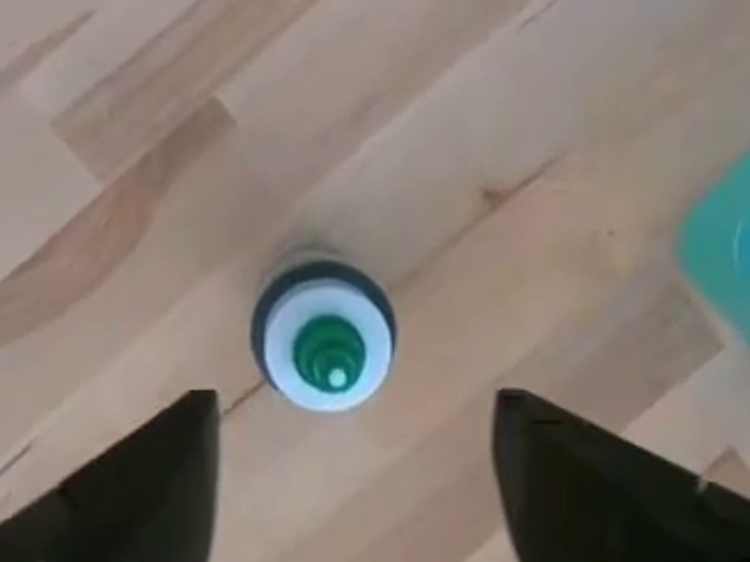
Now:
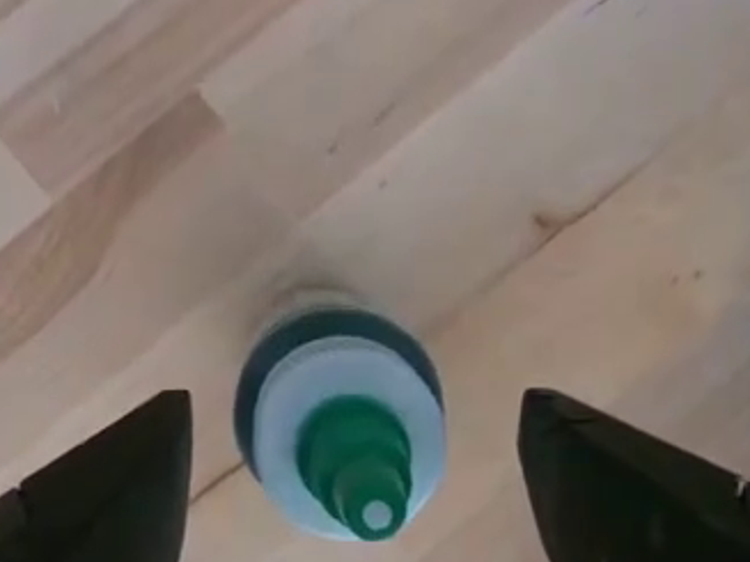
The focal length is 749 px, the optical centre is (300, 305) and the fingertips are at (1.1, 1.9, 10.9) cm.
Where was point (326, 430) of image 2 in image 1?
[309, 335]
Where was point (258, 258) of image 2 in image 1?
[264, 228]
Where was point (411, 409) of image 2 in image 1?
[369, 325]
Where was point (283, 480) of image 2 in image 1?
[285, 375]
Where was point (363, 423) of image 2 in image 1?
[332, 328]
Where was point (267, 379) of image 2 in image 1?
[270, 314]
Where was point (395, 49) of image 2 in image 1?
[370, 60]
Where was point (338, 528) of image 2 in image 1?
[316, 394]
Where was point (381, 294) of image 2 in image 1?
[361, 255]
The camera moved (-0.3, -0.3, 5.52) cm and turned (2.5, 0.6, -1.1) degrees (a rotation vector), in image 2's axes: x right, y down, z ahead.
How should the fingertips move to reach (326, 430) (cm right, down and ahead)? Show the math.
In image 1: (309, 335)
Lens distortion: small
With the camera's turn undone = (309, 335) rotated by (-2.5, -0.6, 1.1) degrees = (300, 368)
Shift in y = 368 − 430 = -62 px
Pixels from centre = 368 − 305 = 63 px
Depth = (focal length × move down − pixels from centre × move ahead) / shift = (749 × (-0.3) − 63 × 5.52) / (-62) = (-224.7 − 347.76) / (-62) = -572.46 / (-62) = 9.2 cm
Right of the camera = (x − centre x) × depth / focal length = (326 − 300) × 9.2 / 749 = 0.3 cm
Down from the camera = (y − centre y) × depth / focal length = (430 − 305) × 9.2 / 749 = 1.5 cm
From the fingertips = (right, down, depth) − fingertips = (0.3, 1.5, 9.2) − (1.1, 1.9, 10.9) = (-0.8, -0.4, -1.7) cm
Between the fingers? yes
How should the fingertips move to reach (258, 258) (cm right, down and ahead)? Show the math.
In image 1: (264, 228)
Lens distortion: small
With the camera's turn undone = (264, 228) rotated by (-2.5, -0.6, 1.1) degrees = (257, 260)
Shift in y = 260 − 258 = 2 px, too small to triangulate
Depth by eye ≈ 19.5 cm
Right of the camera = (x − centre x) × depth / focal length = (258 − 300) × 19.5 / 749 = -1.1 cm
Down from the camera = (y − centre y) × depth / focal length = (258 − 305) × 19.5 / 749 = -1.2 cm
From the fingertips = (right, down, depth) − fingertips = (-1.1, -1.2, 19.5) − (1.1, 1.9, 10.9) = (-2.2, -3.1, 8.6) cm
Between the fingers? no
